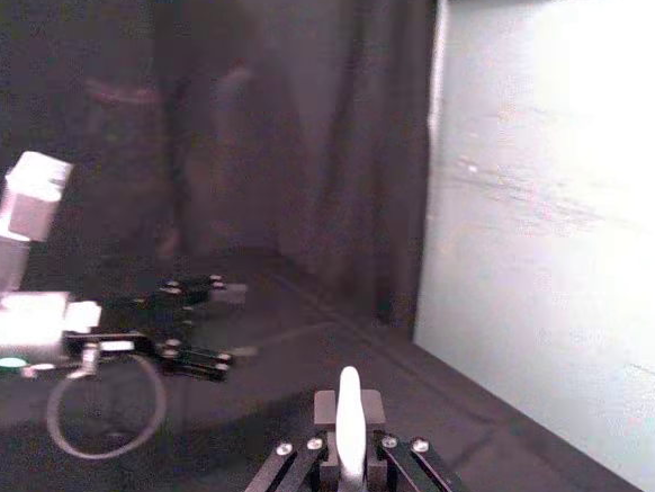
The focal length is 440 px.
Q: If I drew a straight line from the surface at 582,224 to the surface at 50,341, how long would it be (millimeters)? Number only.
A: 697
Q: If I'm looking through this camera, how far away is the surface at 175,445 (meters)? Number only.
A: 0.397
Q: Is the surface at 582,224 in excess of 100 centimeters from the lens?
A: nope
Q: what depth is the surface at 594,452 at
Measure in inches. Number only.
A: 28.4
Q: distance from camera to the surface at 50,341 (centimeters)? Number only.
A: 33.4
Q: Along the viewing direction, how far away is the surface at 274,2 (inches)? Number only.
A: 29.3
